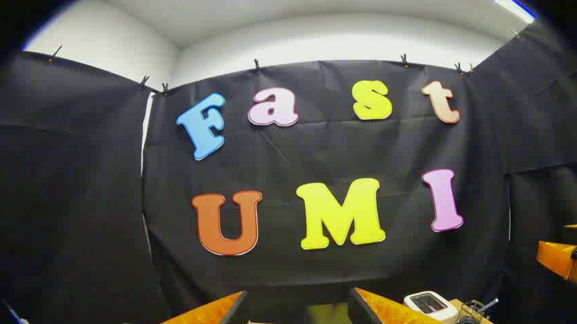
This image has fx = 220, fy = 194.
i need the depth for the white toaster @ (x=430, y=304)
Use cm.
39.0 cm.
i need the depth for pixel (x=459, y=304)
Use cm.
46.0 cm.
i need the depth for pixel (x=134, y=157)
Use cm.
81.6 cm.
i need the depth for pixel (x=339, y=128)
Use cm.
90.7 cm.
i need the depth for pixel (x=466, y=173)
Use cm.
70.7 cm.
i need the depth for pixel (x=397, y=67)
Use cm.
97.3 cm.
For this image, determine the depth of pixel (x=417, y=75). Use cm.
93.1 cm.
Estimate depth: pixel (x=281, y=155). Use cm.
89.8 cm.
